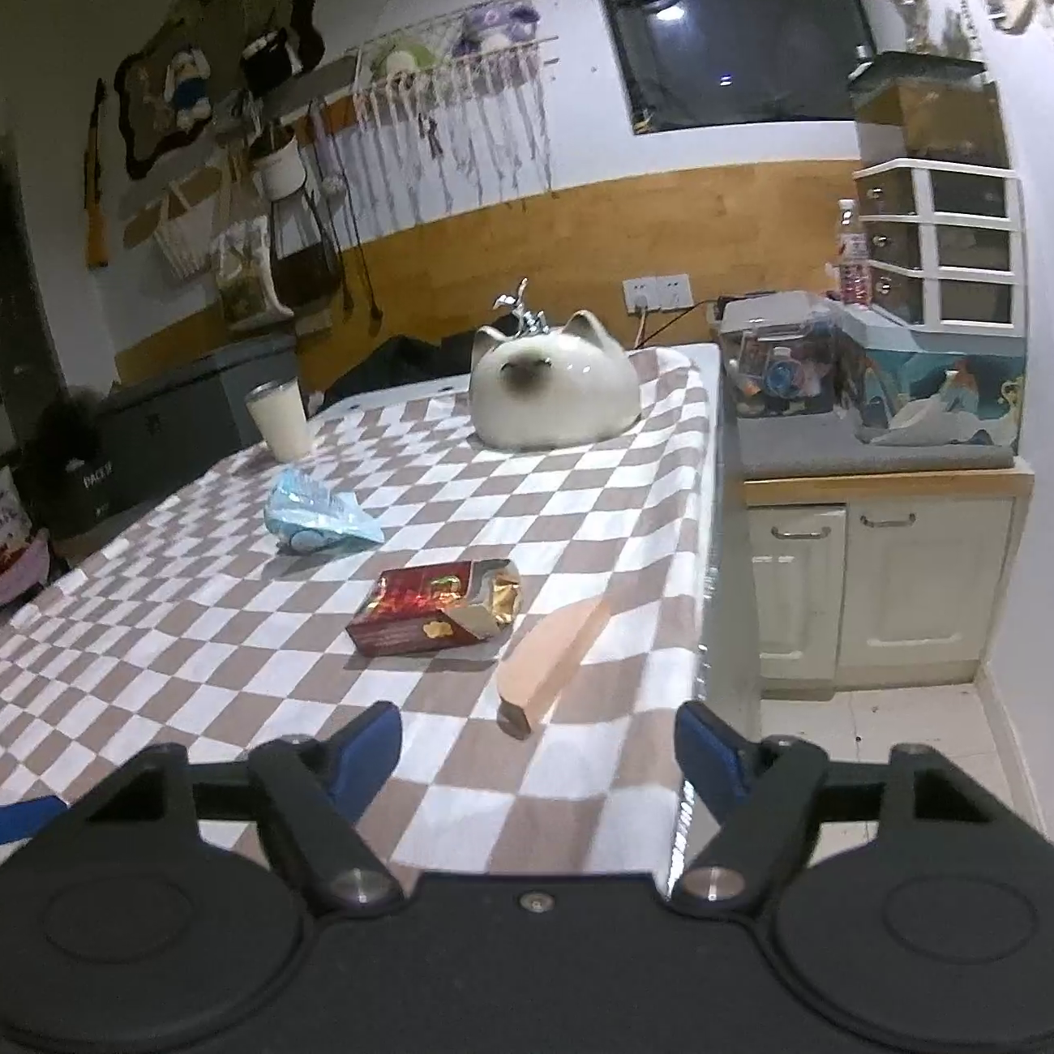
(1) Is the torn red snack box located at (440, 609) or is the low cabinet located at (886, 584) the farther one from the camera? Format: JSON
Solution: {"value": "low cabinet"}
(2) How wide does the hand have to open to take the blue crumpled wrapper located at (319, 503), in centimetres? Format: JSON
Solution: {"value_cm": 5}
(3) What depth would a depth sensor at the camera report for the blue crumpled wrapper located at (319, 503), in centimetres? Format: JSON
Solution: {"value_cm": 45}
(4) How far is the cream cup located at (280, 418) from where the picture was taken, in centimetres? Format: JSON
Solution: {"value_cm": 73}
